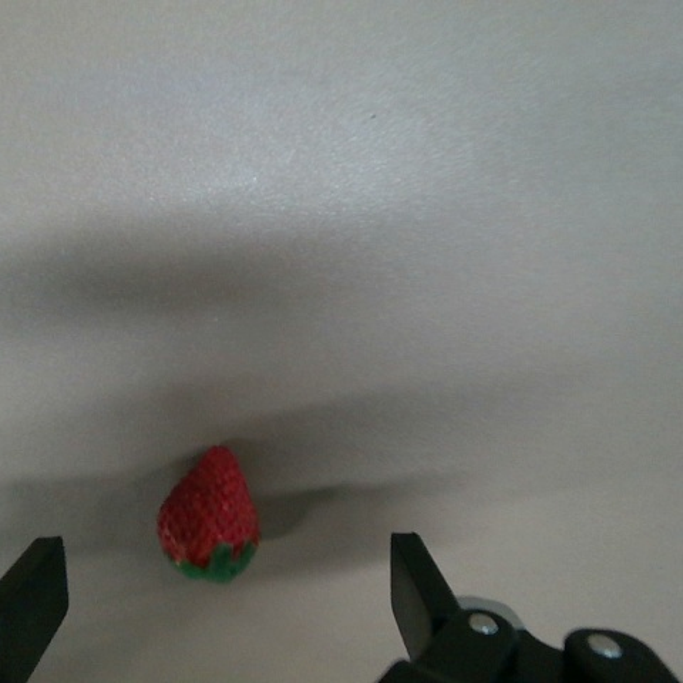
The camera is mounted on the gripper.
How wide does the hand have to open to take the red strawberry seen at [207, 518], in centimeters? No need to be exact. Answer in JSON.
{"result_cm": 3}
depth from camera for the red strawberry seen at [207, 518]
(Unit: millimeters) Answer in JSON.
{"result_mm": 162}
